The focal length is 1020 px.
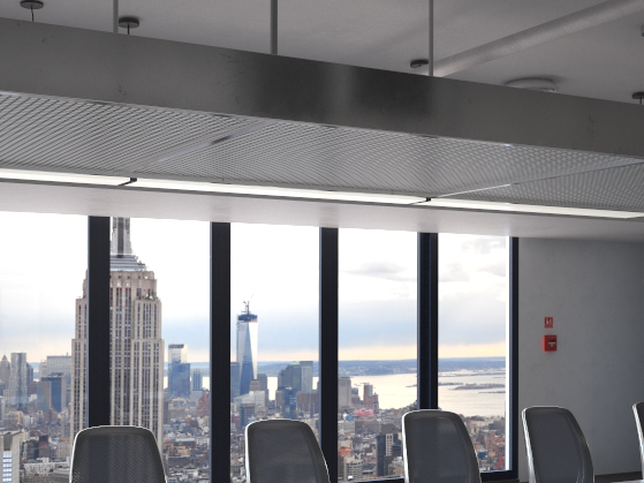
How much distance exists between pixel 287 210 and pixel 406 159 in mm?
4028

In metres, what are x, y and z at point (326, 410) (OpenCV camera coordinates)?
(0.04, 1.60, 9.62)

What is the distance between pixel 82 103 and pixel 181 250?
6.11 metres

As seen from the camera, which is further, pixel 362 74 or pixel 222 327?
pixel 222 327

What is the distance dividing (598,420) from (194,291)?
501 cm

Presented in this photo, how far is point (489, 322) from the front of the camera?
35.0 ft

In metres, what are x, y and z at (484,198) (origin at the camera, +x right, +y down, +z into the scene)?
(0.81, -0.21, 5.23)

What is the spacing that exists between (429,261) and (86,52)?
7.78 metres

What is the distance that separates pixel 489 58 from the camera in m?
5.73

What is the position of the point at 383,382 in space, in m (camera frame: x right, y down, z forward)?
(0.59, 1.37, 10.00)

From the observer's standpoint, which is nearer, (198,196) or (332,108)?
(332,108)

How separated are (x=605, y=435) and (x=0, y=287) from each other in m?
6.83

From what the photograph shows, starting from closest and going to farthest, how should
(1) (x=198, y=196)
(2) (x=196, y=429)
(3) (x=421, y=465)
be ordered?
1. (3) (x=421, y=465)
2. (1) (x=198, y=196)
3. (2) (x=196, y=429)

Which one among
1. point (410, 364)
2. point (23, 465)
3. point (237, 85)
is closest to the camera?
point (237, 85)

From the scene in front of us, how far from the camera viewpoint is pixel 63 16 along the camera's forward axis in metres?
5.59

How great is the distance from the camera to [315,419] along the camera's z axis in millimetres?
9566

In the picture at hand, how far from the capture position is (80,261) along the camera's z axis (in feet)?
27.7

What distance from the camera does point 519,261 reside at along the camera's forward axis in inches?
429

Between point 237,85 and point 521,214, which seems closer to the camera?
point 237,85

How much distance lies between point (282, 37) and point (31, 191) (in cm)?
199

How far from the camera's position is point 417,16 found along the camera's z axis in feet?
18.8

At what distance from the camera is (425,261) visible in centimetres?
1035

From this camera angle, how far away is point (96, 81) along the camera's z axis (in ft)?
9.08
